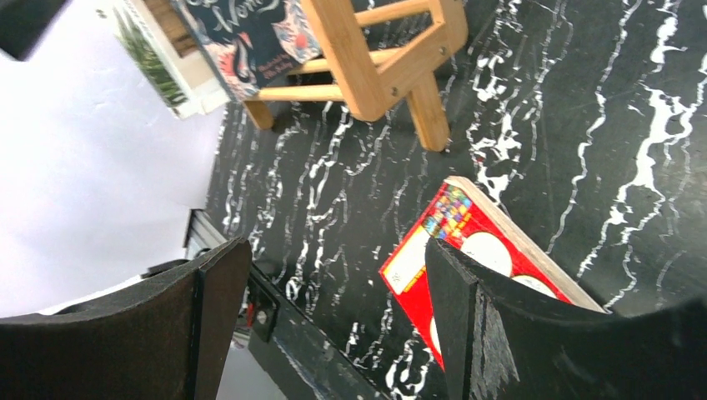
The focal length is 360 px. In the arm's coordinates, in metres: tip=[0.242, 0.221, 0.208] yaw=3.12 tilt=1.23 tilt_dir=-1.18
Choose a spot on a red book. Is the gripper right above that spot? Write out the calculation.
Red book: at (463, 220)
Spot straight below the gripper: (514, 252)
Offset right in the picture: about -0.043 m
Offset up in the picture: about 0.028 m
Picture right, in the arm's axes = (cos(yaw), sin(yaw)) = (cos(3.12), sin(3.12)) = (-1.000, 0.022)
Picture up, in the arm's axes = (-sin(yaw), cos(yaw)) = (-0.022, -1.000)
Move = offset right * picture right + offset up * picture up = -0.043 * (-1.000, 0.022) + 0.028 * (-0.022, -1.000) = (0.042, -0.029) m
Goal = tip + move = (0.242, 0.221) + (0.042, -0.029) = (0.284, 0.192) m
Distance to move = sqrt(0.042^2 + (-0.029)^2) = 0.051 m
Lined up (within 0.02 m)? 0.051 >= 0.02, so no
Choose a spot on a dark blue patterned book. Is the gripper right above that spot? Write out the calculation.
Dark blue patterned book: at (253, 35)
Spot straight below the gripper: (514, 252)
Offset right in the picture: about -0.238 m
Offset up in the picture: about 0.255 m
Picture right, in the arm's axes = (cos(yaw), sin(yaw)) = (cos(3.12), sin(3.12)) = (-1.000, 0.022)
Picture up, in the arm's axes = (-sin(yaw), cos(yaw)) = (-0.022, -1.000)
Move = offset right * picture right + offset up * picture up = -0.238 * (-1.000, 0.022) + 0.255 * (-0.022, -1.000) = (0.232, -0.260) m
Goal = tip + move = (0.242, 0.221) + (0.232, -0.260) = (0.474, -0.039) m
Distance to move = sqrt(0.232^2 + (-0.260)^2) = 0.348 m
Lined up (within 0.02 m)? 0.348 >= 0.02, so no
